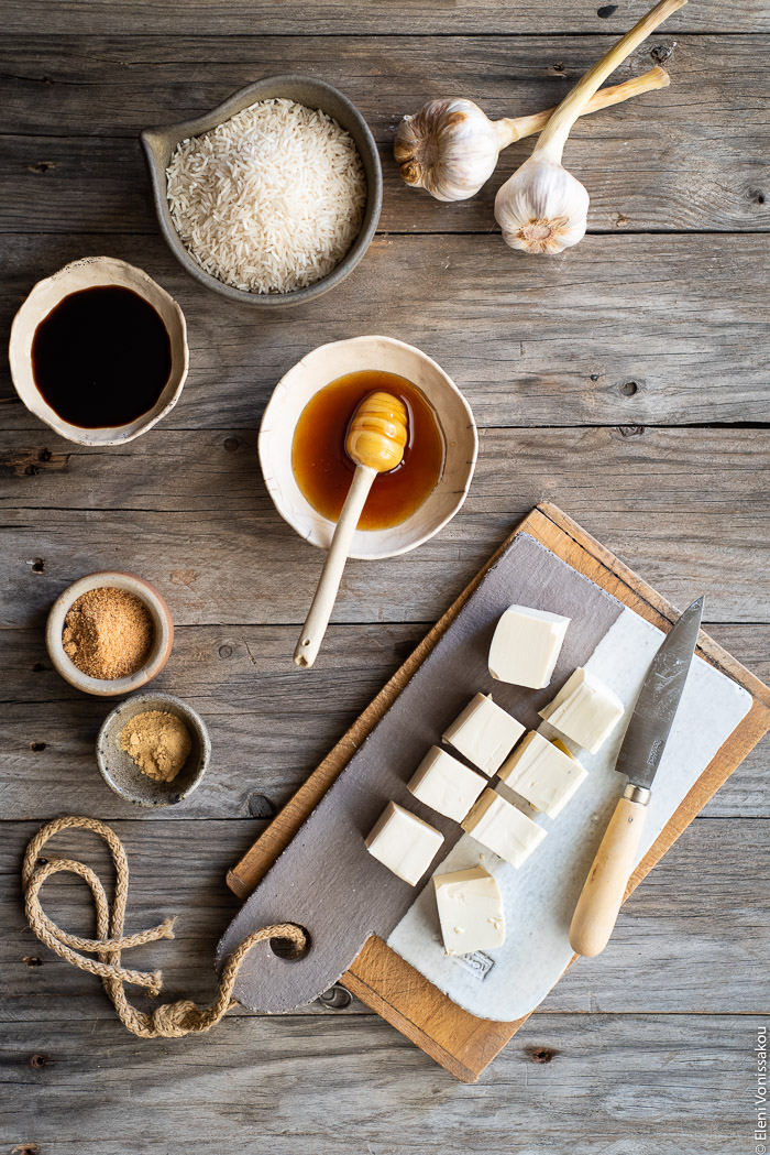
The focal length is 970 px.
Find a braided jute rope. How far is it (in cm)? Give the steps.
Location: (119, 941)
Edges: (24, 858), (226, 1013)
Apparent span = sqrt((226 - 24)**2 + (1013 - 858)**2) = 255 px
Physical span ~ 14.1 cm
Depth = focal length * physical span / apparent span = 970 * 14.1 / 255 = 53.6 cm
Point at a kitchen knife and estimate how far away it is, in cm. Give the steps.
Location: (638, 784)
Edges: (586, 954), (701, 597)
Apparent span = sqrt((701 - 586)**2 + (954 - 597)**2) = 375 px
Physical span ~ 20.4 cm
Depth = focal length * physical span / apparent span = 970 * 20.4 / 375 = 52.8 cm
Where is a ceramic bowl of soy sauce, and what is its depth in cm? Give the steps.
Location: (98, 351)
Edges: (91, 257), (108, 444)
Apparent span = sqrt((108 - 91)**2 + (444 - 257)**2) = 188 px
Physical span ~ 9.8 cm
Depth = focal length * physical span / apparent span = 970 * 9.8 / 188 = 50.6 cm
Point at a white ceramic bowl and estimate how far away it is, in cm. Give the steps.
Location: (321, 378)
Edges: (275, 390), (464, 496)
Apparent span = sqrt((464 - 275)**2 + (496 - 390)**2) = 217 px
Physical span ~ 11.6 cm
Depth = focal length * physical span / apparent span = 970 * 11.6 / 217 = 51.9 cm
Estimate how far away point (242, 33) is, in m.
0.528
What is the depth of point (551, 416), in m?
0.548
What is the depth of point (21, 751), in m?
0.551
